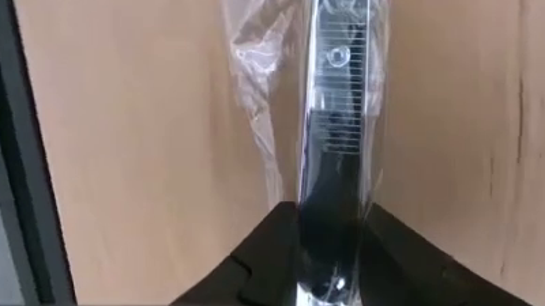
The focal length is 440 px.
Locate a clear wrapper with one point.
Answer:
(337, 60)

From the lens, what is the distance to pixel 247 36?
0.096 m

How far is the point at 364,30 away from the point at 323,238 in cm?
4.4

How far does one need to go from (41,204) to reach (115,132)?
0.109ft

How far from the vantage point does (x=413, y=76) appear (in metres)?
0.093

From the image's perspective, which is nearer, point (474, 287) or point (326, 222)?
point (474, 287)

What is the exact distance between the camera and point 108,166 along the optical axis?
11.6 cm

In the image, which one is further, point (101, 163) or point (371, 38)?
point (101, 163)

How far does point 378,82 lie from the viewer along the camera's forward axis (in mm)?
90

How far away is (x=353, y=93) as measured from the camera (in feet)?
0.293

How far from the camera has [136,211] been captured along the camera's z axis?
0.119m

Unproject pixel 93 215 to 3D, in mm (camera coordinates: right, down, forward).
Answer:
(-49, 17, 123)

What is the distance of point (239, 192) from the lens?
10.9 cm

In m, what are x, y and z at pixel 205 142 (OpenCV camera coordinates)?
(-0.016, -0.003, 0.107)

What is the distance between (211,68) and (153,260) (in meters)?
0.057

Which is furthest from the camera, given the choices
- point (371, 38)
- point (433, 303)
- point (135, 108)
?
point (135, 108)

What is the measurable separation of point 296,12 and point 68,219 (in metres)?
0.085

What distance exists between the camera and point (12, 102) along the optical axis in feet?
0.375
